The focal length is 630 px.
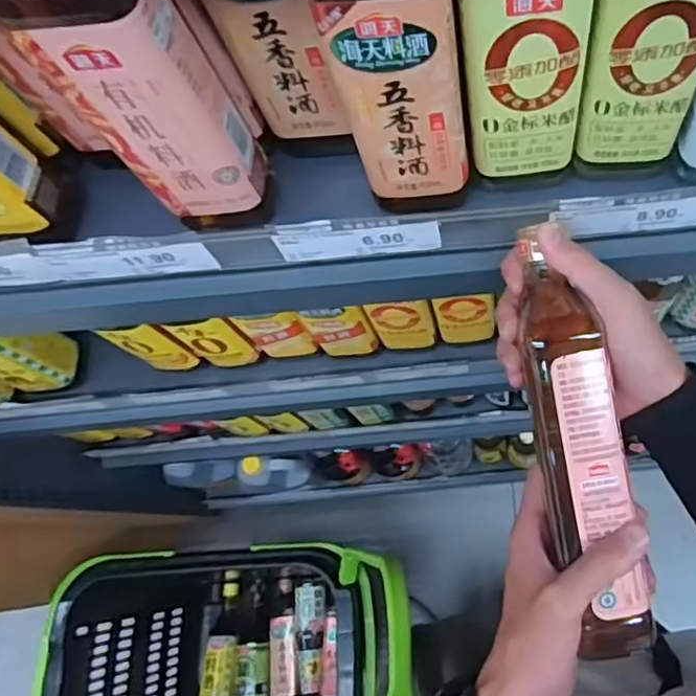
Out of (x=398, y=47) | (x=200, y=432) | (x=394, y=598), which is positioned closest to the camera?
(x=398, y=47)

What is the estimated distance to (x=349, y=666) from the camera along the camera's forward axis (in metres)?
1.003

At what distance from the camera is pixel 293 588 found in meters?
1.414

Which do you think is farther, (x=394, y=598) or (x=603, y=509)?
(x=394, y=598)

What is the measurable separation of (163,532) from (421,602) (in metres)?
0.544

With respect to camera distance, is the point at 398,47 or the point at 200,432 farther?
the point at 200,432

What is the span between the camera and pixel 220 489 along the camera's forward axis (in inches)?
55.69

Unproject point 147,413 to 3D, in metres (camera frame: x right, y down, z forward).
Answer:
(-0.203, 0.069, 0.750)

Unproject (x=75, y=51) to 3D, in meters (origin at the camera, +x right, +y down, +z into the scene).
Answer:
(-0.112, -0.128, 0.301)

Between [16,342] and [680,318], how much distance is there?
671mm

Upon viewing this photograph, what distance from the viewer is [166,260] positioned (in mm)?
426

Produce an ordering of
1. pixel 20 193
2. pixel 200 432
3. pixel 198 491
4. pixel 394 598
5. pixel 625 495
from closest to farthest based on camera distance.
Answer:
1. pixel 625 495
2. pixel 20 193
3. pixel 394 598
4. pixel 200 432
5. pixel 198 491

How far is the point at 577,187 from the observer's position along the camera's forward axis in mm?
398

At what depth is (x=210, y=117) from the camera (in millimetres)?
349

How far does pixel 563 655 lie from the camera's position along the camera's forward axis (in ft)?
1.062

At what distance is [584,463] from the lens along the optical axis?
0.326 m

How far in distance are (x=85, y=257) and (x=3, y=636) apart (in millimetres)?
1548

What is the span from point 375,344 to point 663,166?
0.382 m

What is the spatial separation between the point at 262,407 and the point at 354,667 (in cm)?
49.6

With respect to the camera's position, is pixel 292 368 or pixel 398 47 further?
pixel 292 368

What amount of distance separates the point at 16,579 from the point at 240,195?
0.968 m

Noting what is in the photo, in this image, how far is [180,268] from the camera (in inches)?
17.16

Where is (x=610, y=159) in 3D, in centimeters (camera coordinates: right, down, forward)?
(16.3, -11.7, 36.3)
